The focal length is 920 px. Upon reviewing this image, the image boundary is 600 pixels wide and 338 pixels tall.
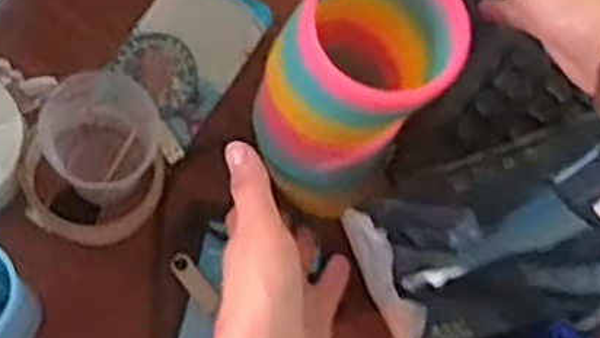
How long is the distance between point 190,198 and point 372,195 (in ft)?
0.384

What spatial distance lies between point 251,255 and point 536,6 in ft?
0.527

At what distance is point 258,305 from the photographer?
0.397 metres

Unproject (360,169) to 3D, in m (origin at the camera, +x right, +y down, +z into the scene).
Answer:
(0.035, 0.000, 0.549)

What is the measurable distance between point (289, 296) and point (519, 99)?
0.759 feet

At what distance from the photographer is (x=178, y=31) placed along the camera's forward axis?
597 millimetres

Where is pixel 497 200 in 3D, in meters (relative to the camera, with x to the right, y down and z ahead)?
(0.101, 0.016, 0.500)

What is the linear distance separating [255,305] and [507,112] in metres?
0.237

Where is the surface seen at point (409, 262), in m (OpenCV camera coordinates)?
(0.055, 0.048, 0.486)

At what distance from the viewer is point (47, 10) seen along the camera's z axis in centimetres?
61.4

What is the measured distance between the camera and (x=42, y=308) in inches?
21.37

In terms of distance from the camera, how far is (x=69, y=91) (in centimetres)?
50.1

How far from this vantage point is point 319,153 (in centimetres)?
54.6

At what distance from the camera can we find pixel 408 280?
0.481 metres

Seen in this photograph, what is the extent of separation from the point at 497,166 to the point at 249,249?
166 millimetres

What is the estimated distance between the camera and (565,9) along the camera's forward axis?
386 mm

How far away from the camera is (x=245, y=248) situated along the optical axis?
42.0cm
